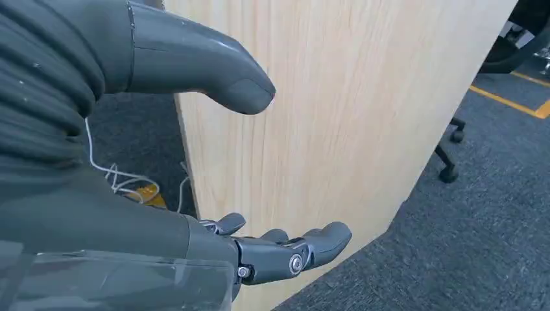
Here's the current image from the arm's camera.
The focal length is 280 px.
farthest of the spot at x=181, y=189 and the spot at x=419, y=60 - The spot at x=181, y=189
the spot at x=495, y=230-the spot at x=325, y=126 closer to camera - The spot at x=325, y=126
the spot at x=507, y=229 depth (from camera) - 101 cm
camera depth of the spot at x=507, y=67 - 89 cm
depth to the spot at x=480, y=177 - 122 cm
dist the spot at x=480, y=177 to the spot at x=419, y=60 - 109 cm
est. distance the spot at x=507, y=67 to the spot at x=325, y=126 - 89 cm
